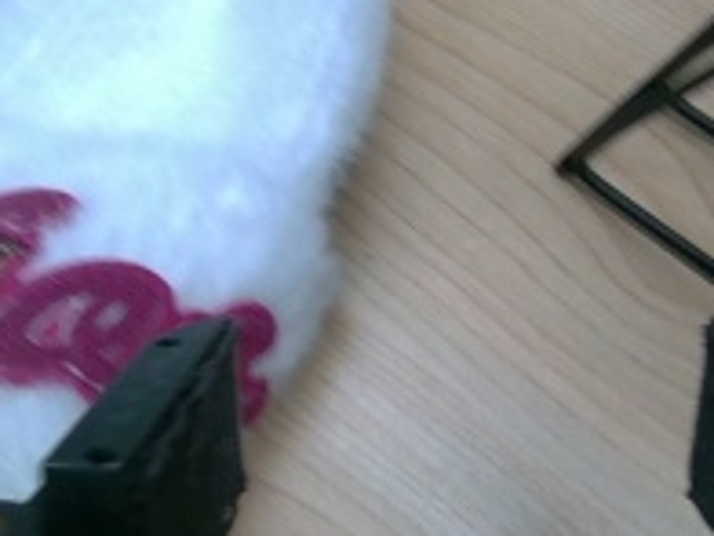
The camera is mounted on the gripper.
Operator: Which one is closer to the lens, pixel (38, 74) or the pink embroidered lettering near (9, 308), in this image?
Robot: The pink embroidered lettering near (9, 308) is in front.
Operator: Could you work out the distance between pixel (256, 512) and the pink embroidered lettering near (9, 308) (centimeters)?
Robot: It comes to 5.9 cm.
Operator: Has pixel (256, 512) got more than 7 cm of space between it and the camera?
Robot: yes
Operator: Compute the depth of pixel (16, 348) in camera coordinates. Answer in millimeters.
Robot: I'd say 139 mm.
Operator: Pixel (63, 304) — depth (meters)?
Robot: Close to 0.140 m.
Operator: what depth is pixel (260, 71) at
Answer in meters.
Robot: Approximately 0.173 m.
